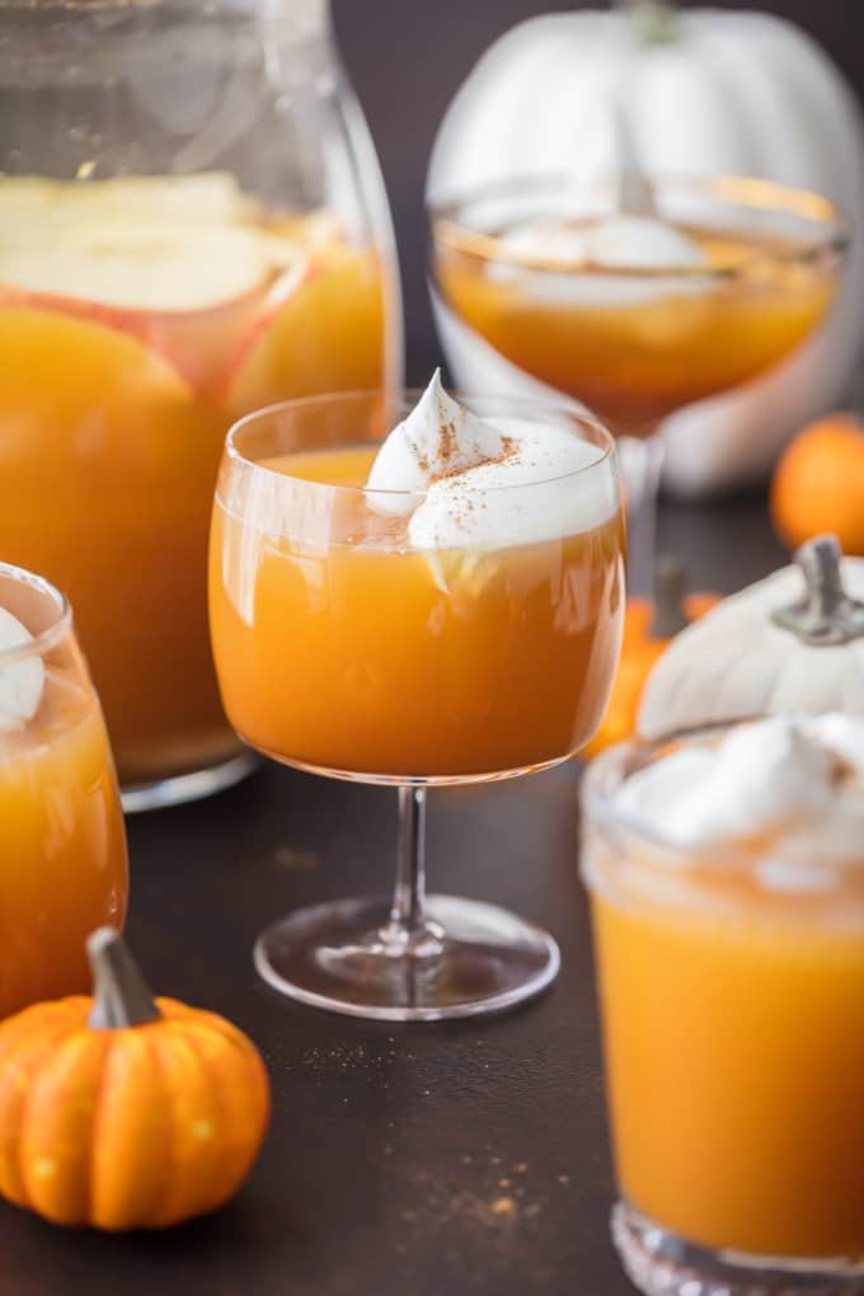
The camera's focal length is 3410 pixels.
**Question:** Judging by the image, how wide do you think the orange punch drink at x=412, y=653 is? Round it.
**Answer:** 3 inches

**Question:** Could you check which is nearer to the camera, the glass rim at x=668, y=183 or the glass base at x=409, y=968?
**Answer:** the glass base

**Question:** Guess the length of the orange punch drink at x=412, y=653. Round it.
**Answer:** 5 inches

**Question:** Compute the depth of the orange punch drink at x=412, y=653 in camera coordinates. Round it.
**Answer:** 26 inches

